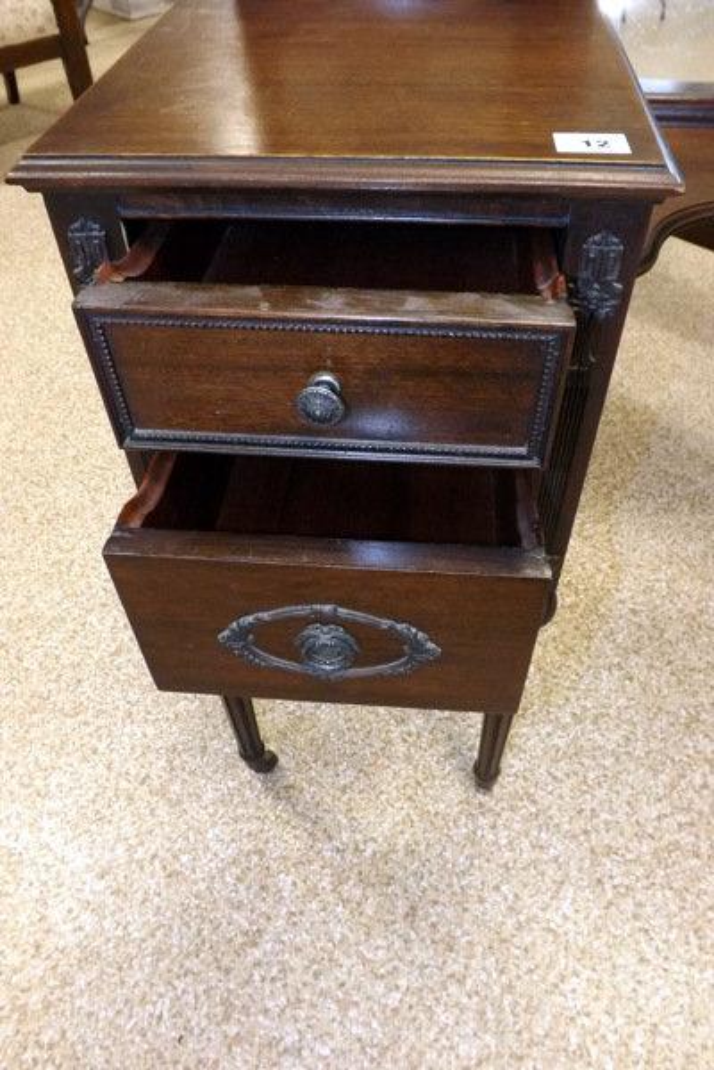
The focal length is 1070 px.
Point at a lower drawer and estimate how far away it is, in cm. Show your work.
Position in the image: (334, 582)
Edge pixels: (106, 557), (545, 596)
Size in the image = sqrt((545 - 106)^2 + (596 - 557)^2) = 441 px
True size: about 28.0 cm
Distance from the camera = focal length * true size / size in the image = 1070 * 28.0 / 441 = 67.9 cm
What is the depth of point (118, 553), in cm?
62.8
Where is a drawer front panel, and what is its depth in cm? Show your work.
Position in the image: (361, 370)
Edge pixels: (97, 373), (557, 395)
Size in the image = sqrt((557 - 97)^2 + (395 - 373)^2) = 461 px
True size: about 27.3 cm
Distance from the camera = focal length * true size / size in the image = 1070 * 27.3 / 461 = 63.4 cm
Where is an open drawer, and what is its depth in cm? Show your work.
Position in the image: (332, 339)
Edge pixels: (83, 332), (568, 343)
Size in the image = sqrt((568 - 83)^2 + (343 - 332)^2) = 485 px
True size: about 28.9 cm
Distance from the camera = focal length * true size / size in the image = 1070 * 28.9 / 485 = 63.8 cm
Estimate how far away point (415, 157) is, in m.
0.612
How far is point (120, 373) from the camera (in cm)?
64.4
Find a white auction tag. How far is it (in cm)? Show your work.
Position in the image: (593, 143)
Edge pixels: (554, 139), (629, 145)
Size in the image = sqrt((629 - 554)^2 + (145 - 139)^2) = 75 px
True size: about 4.4 cm
Distance from the camera = focal length * true size / size in the image = 1070 * 4.4 / 75 = 62.8 cm
